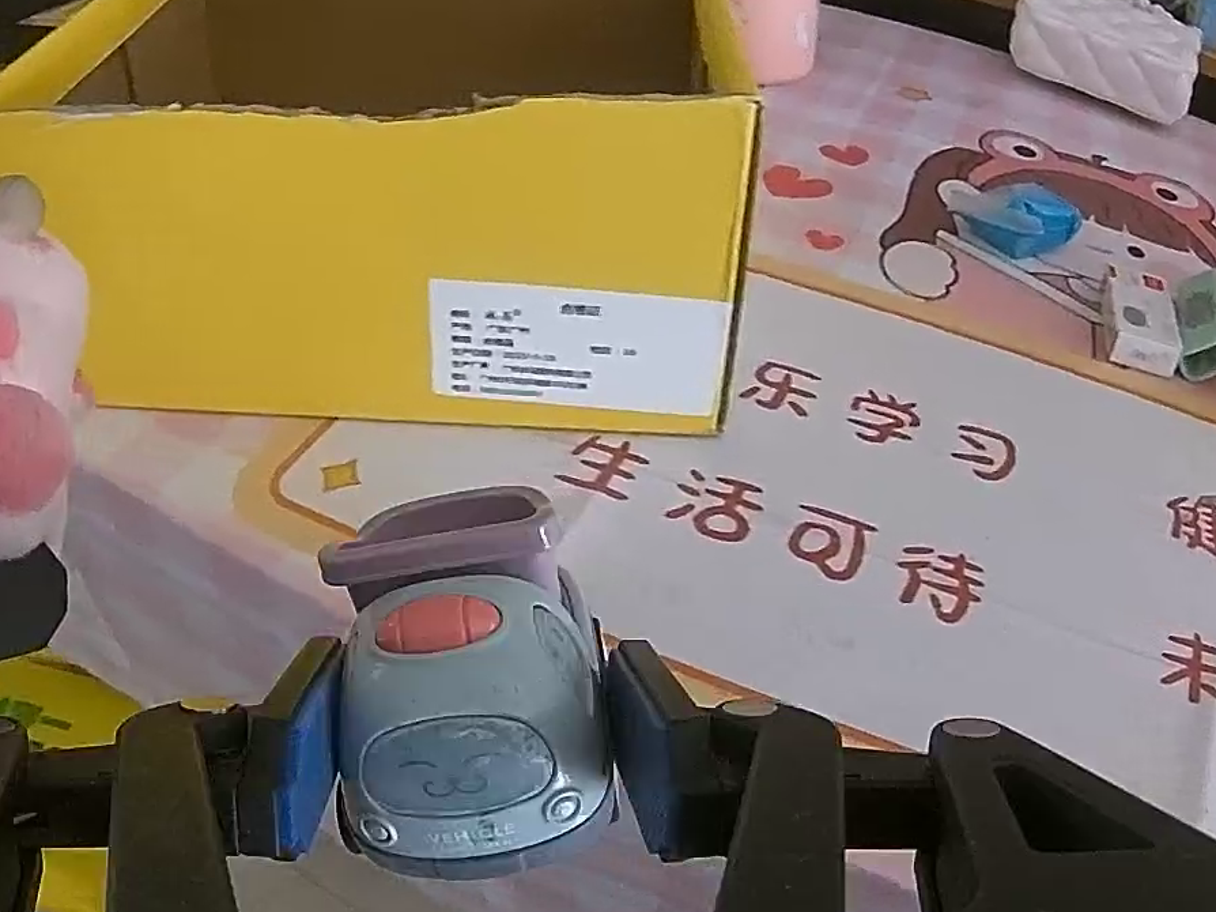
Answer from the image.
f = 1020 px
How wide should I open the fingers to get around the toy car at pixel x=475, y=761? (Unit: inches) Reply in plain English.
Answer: The true width of the toy car at pixel x=475, y=761 is 1.3 in.
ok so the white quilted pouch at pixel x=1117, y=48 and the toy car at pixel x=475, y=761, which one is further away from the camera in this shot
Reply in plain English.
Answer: Checking the white quilted pouch at pixel x=1117, y=48 against the toy car at pixel x=475, y=761, the farther from the camera turns out to be the white quilted pouch.
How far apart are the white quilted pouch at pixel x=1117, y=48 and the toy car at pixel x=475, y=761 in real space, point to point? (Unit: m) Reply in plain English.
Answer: Going straight from the white quilted pouch at pixel x=1117, y=48 to the toy car at pixel x=475, y=761 covers 0.599 m.
